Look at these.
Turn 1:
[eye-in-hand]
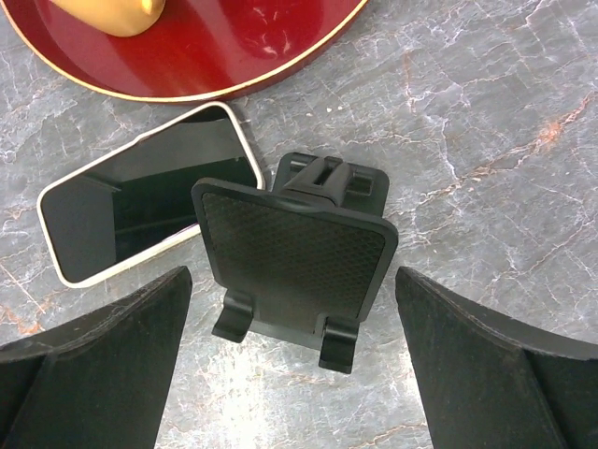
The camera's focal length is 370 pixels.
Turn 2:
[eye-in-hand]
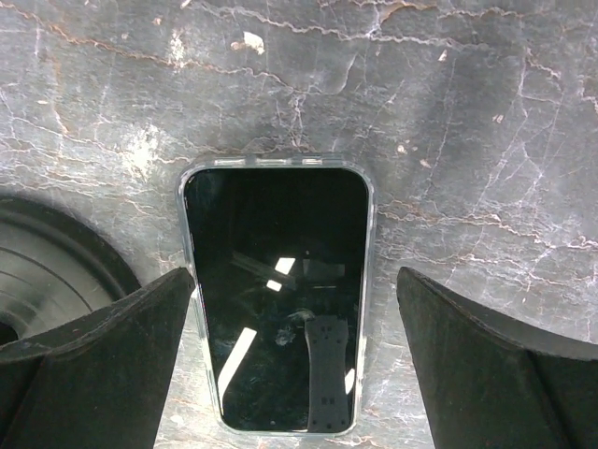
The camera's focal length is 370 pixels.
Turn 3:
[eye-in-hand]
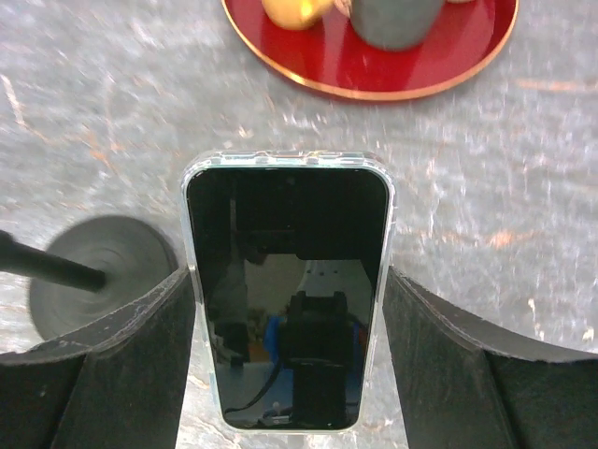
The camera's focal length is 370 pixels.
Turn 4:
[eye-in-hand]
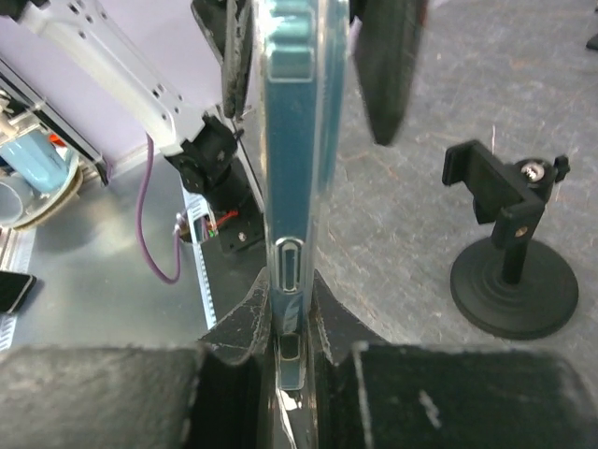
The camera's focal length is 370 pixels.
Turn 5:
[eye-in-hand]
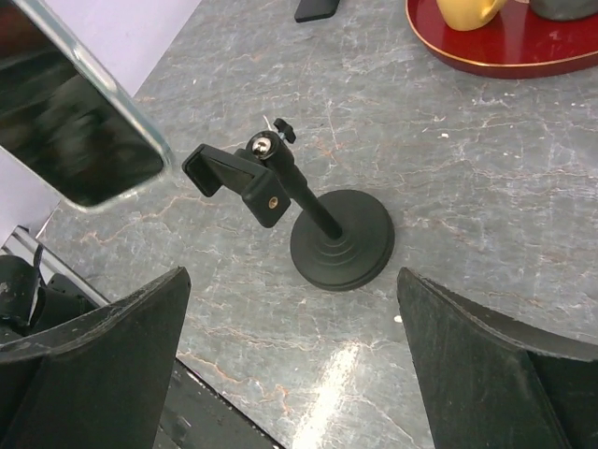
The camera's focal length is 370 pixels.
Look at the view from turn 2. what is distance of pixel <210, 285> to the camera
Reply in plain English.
The z-distance from the camera to pixel <210, 285> is 159 millimeters.
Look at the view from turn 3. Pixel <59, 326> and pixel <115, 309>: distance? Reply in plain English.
Going straight from pixel <59, 326> to pixel <115, 309> covers 44 millimeters.
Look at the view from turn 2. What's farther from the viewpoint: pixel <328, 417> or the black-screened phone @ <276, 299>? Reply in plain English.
Out of pixel <328, 417> and the black-screened phone @ <276, 299>, the one further from the camera is pixel <328, 417>.
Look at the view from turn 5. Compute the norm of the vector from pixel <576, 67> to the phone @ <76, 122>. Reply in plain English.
A string stretched from pixel <576, 67> to the phone @ <76, 122> would measure 433 millimeters.
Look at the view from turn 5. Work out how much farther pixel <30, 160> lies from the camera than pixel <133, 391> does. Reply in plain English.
From the viewpoint, pixel <30, 160> is farther than pixel <133, 391> by approximately 67 millimeters.
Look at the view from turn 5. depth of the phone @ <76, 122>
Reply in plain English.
The phone @ <76, 122> is at a depth of 154 millimeters.
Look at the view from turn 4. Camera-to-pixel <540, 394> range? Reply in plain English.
Measured from the camera, pixel <540, 394> is 32 millimeters away.
